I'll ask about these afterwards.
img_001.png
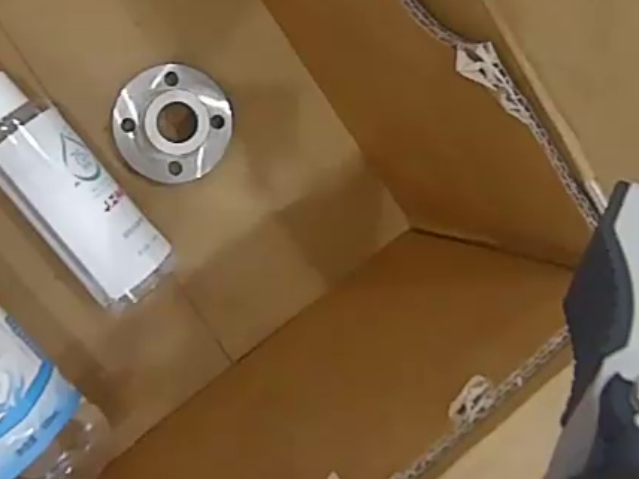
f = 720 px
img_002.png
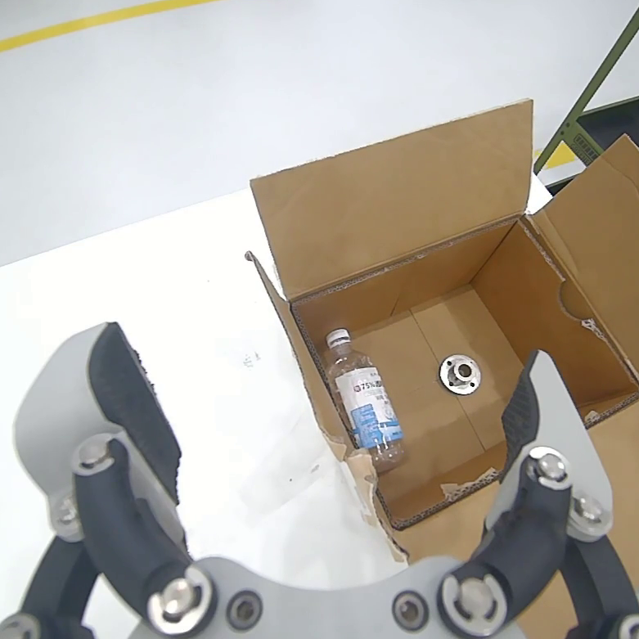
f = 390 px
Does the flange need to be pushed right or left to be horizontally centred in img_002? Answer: Left
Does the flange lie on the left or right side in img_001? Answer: Left
